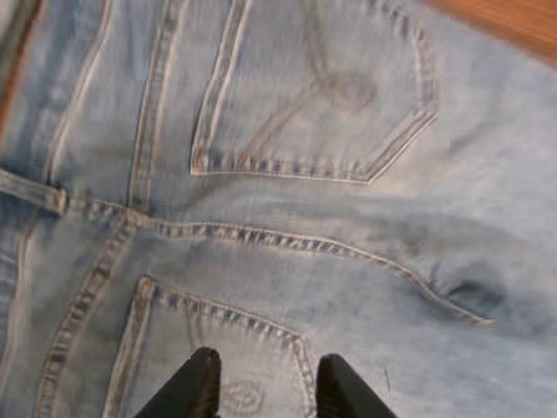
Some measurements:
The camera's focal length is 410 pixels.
For the paler denim at column 308, row 180, what's the left/right correction for the gripper? Reply in plain English.
It comes to 2.5 centimeters right.

Tell me the distance from the viewpoint to the paler denim at column 308, row 180. Reply in plain English.
Estimated at 27.7 centimeters.

